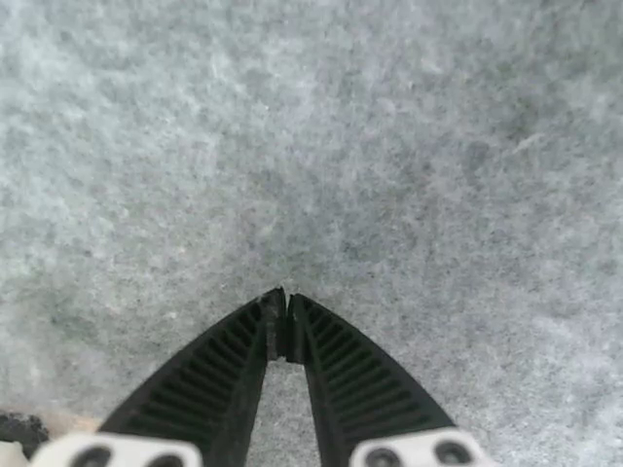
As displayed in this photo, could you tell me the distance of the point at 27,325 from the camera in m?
0.125

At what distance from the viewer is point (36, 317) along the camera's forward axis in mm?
124

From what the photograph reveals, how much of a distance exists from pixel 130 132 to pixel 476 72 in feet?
0.282

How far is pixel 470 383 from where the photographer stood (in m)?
0.142

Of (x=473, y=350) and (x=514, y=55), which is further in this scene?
(x=473, y=350)

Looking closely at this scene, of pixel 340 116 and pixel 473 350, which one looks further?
pixel 473 350

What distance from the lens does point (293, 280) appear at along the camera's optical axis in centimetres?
12.5

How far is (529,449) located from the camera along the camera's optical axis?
0.152 metres

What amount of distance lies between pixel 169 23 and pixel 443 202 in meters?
0.081

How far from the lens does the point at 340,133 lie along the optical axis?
11.2 cm

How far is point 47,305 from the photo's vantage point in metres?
0.123

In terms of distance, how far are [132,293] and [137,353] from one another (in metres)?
0.020

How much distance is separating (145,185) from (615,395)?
0.163m

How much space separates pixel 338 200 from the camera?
118 millimetres

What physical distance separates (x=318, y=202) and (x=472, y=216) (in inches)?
1.69

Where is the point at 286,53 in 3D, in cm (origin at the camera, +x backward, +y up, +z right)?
(-10.5, 4.2, -0.5)

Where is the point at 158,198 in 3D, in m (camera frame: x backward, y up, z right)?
(-0.115, 0.008, -0.039)

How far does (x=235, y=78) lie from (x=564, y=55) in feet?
0.265

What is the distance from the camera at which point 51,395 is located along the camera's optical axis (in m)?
0.133

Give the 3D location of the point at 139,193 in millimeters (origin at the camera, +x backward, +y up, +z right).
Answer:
(-114, 9, -43)
